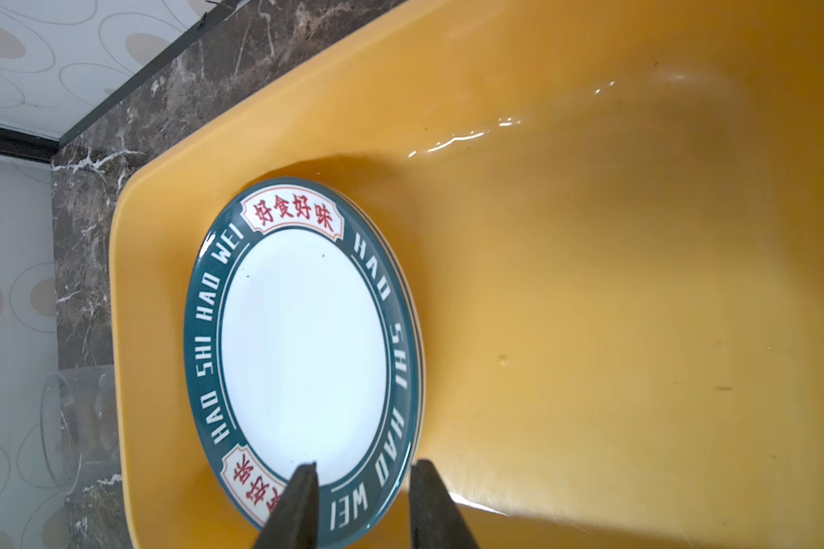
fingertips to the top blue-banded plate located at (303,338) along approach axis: 12.8 cm
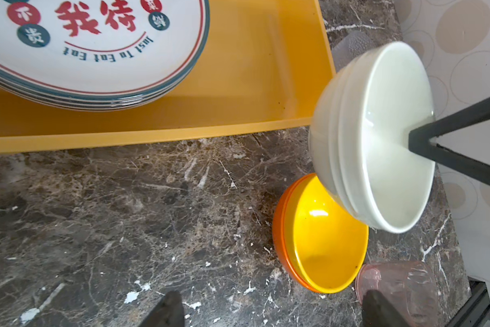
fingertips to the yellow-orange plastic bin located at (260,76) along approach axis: 29.1 cm
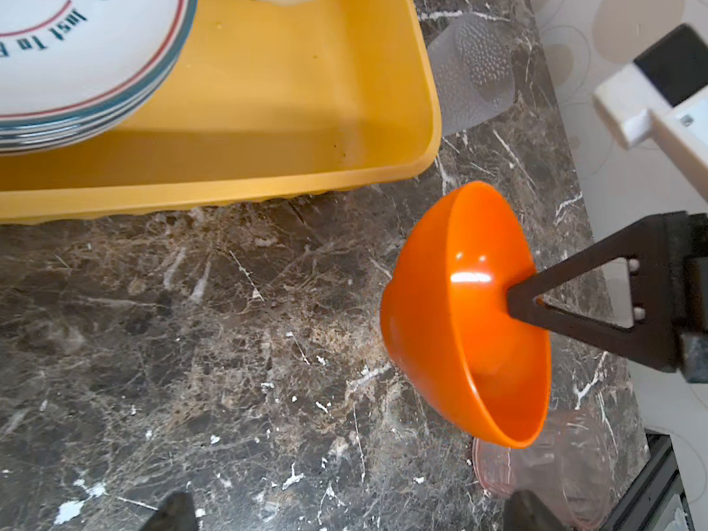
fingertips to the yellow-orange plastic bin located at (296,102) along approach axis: 26.4 cm
